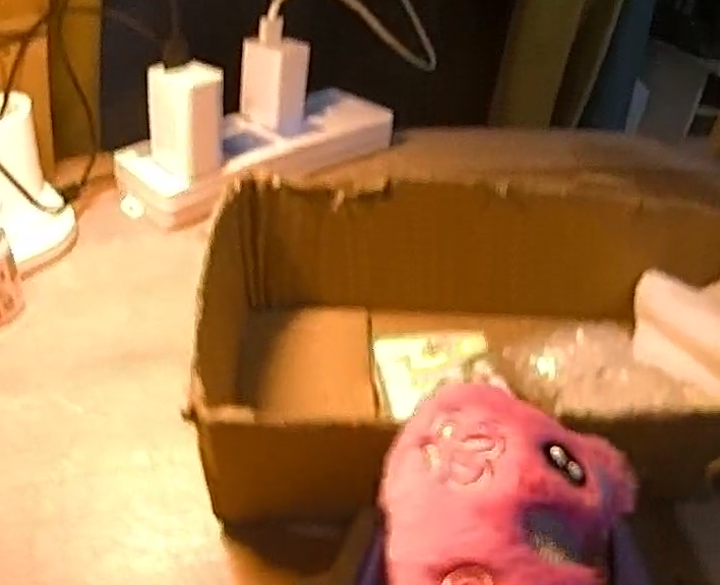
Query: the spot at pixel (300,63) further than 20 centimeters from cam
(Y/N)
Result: Y.
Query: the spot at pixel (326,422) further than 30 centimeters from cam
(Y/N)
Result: N.
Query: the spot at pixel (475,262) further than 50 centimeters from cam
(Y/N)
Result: N.
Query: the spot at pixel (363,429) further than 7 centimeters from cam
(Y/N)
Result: Y.
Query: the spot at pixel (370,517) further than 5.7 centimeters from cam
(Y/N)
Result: Y.
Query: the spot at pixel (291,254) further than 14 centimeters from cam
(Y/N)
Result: Y.
